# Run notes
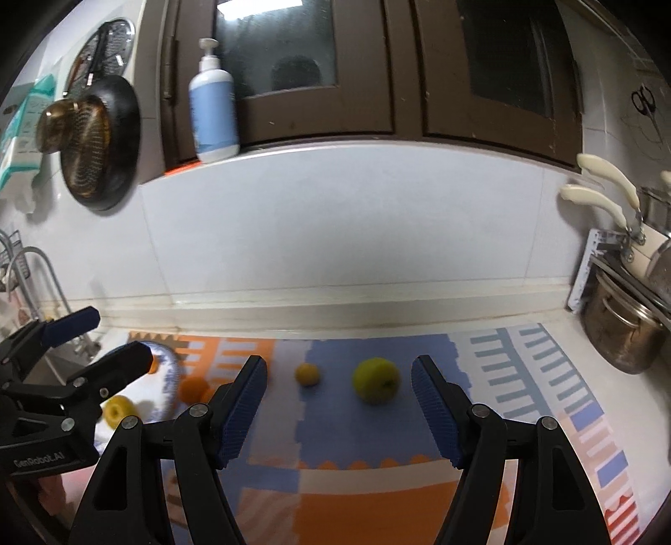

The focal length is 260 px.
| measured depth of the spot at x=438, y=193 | 28 centimetres |
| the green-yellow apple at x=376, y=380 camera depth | 24 centimetres |
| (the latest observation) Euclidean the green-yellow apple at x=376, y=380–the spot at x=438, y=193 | 23 centimetres |
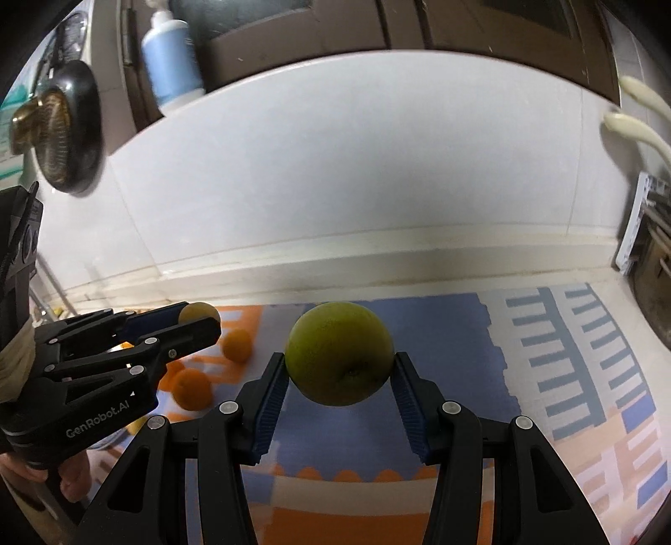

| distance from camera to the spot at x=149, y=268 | 33 centimetres |
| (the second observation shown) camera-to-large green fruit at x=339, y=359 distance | 9 centimetres |
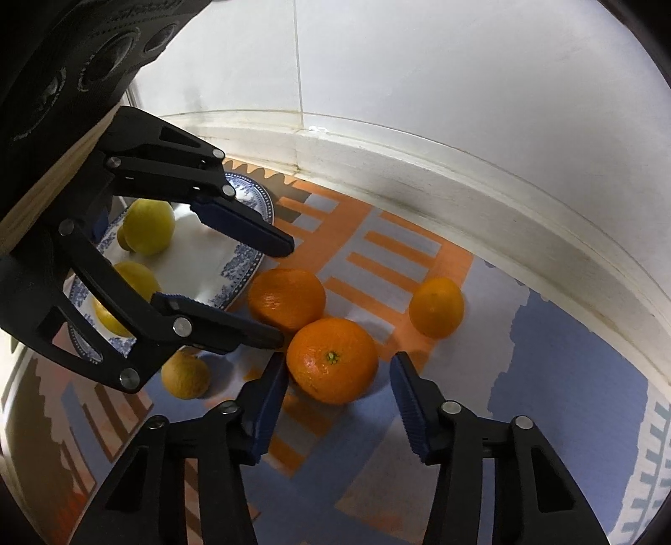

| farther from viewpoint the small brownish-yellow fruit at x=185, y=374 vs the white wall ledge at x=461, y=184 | the white wall ledge |
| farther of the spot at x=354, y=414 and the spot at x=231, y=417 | the spot at x=354, y=414 |
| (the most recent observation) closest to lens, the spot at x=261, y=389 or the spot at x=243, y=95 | the spot at x=261, y=389 |
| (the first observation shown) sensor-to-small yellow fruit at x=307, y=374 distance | 27 centimetres |
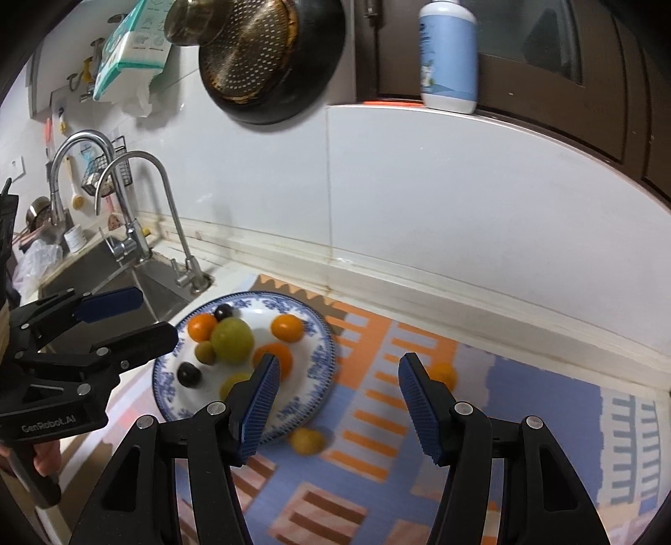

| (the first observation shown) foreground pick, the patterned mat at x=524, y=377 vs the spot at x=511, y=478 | the spot at x=511, y=478 |
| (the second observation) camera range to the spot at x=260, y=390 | 9 centimetres |
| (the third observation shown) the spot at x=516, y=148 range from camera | 13 centimetres |
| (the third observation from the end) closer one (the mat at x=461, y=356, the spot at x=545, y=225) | the mat at x=461, y=356 |
